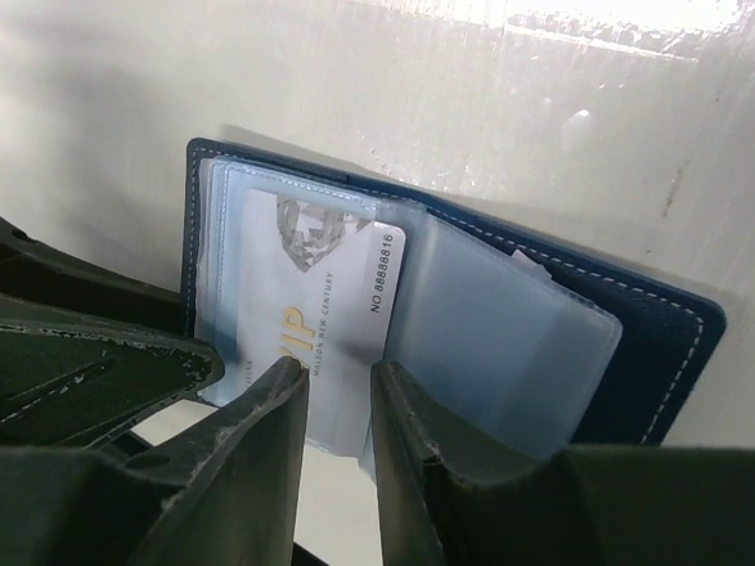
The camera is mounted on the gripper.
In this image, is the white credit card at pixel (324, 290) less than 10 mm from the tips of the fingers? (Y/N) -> N
